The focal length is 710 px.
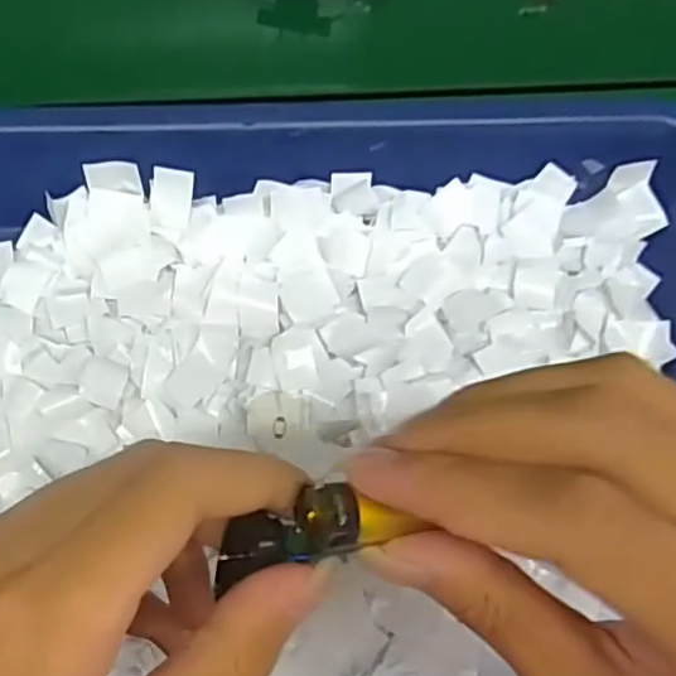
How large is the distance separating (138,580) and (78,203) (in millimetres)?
178

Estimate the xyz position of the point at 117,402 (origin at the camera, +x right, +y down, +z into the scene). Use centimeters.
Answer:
(-8.0, 2.3, 25.1)

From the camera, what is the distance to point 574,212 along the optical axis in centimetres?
32.4

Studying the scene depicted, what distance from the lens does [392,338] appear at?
279 millimetres

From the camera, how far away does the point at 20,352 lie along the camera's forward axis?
0.815ft

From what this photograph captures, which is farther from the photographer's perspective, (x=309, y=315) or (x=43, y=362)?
(x=309, y=315)

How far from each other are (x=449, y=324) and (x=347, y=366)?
0.147ft

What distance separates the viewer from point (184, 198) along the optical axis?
271 millimetres

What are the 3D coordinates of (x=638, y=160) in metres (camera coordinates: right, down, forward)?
(0.112, -0.065, 0.313)

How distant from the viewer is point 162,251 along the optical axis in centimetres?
27.0

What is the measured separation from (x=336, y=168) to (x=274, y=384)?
84mm

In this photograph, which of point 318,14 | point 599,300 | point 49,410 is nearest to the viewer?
point 49,410

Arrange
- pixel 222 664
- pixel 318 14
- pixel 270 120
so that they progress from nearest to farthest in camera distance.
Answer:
1. pixel 222 664
2. pixel 270 120
3. pixel 318 14

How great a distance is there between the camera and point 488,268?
0.30m

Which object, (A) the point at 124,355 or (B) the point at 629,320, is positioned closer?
(A) the point at 124,355

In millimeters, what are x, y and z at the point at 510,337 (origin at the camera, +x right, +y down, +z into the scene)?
(63, 2, 288)

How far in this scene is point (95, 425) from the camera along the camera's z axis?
24.8 centimetres

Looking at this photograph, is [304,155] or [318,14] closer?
[304,155]

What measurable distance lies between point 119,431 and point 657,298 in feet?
0.72

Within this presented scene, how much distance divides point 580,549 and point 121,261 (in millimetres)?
193

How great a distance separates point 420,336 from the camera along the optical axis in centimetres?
28.3

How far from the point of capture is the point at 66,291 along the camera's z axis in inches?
10.28

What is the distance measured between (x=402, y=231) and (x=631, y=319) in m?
0.10
